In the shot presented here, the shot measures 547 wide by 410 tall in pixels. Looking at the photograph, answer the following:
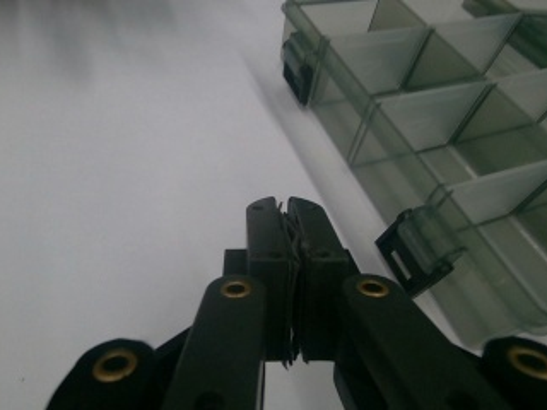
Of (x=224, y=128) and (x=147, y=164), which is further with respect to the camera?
(x=224, y=128)

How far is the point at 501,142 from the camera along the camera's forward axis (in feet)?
0.588

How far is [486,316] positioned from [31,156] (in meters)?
0.206

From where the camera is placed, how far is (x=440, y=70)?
0.663 ft

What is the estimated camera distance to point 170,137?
0.193 metres

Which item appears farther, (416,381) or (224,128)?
(224,128)

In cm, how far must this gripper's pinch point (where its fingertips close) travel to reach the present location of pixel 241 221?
5.8

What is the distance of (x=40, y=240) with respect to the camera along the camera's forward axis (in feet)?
0.496

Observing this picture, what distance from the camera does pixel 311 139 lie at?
0.667 feet

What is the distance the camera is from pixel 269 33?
0.261m

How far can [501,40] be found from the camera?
9.04 inches

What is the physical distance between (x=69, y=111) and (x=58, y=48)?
0.206 ft

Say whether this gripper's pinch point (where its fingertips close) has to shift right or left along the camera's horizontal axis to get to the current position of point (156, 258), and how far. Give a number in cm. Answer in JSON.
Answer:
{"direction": "left", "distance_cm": 5.1}

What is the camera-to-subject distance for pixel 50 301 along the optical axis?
13.7cm

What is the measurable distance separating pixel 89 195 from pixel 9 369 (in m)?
0.076

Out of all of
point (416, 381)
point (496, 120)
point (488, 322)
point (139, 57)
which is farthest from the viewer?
point (139, 57)

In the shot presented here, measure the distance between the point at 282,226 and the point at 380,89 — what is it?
16.4 centimetres

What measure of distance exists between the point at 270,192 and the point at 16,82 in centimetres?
16.3

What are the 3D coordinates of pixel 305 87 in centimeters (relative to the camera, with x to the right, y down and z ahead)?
(1.7, -6.3, 20.0)

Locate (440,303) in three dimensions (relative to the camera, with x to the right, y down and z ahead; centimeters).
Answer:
(6.6, 3.9, 15.2)

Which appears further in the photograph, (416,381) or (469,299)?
(469,299)

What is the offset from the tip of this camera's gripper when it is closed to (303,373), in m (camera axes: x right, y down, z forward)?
(0.009, 0.054, 0.021)

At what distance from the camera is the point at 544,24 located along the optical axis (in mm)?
211

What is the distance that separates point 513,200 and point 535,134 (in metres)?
0.029

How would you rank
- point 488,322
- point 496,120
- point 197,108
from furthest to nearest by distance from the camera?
point 197,108, point 496,120, point 488,322

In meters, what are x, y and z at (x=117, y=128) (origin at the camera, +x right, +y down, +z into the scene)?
(-0.083, -0.041, 0.193)

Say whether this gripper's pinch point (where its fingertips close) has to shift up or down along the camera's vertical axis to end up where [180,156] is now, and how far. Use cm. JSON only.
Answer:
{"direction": "up", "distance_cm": 3.1}
